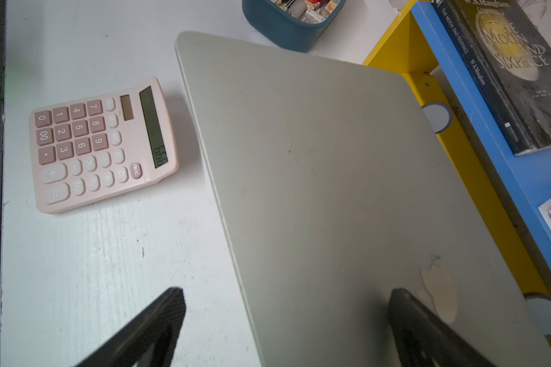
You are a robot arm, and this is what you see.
Question: Robot, how far are your fingertips from the dark book (centimeters)? Number only.
Answer: 35.5

